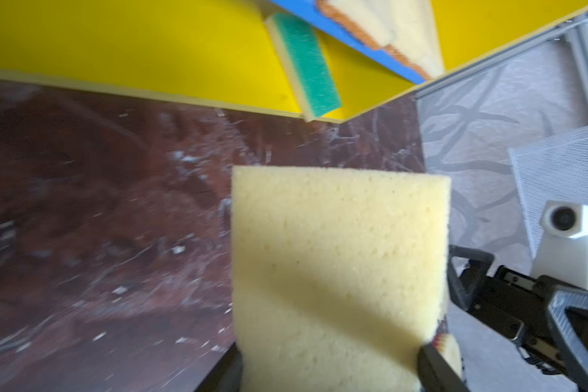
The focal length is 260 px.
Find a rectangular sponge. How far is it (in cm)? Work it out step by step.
Position in the image: (339, 237)
Endpoints: (232, 296), (440, 300)
Span in the image = sqrt((440 - 232)^2 + (300 - 296)^2) = 208 px
Actual span ≈ 6.3 cm
Depth = focal length * actual span / span in the image = 260 * 6.3 / 208 = 7.9 cm
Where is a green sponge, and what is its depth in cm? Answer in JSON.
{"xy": [296, 44], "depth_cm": 30.8}
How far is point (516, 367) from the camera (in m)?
0.607
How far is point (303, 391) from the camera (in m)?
0.077
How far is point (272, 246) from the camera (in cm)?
7.4
